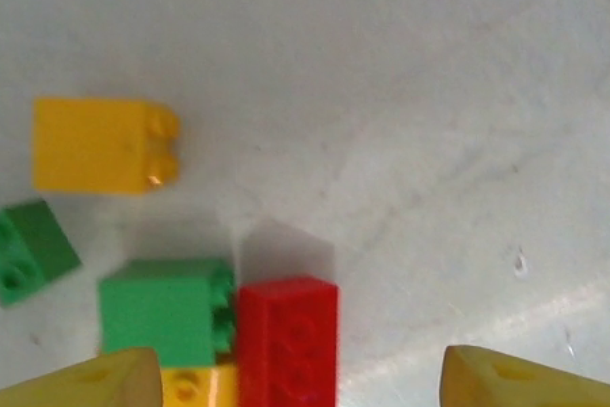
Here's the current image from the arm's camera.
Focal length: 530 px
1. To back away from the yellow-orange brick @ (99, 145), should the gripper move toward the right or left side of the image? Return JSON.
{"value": "right"}
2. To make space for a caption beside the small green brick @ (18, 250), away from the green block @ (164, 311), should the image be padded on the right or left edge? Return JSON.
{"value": "left"}
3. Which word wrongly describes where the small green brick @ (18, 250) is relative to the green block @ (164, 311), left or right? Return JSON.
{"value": "right"}
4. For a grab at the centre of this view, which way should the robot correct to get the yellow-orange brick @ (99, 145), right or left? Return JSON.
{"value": "left"}
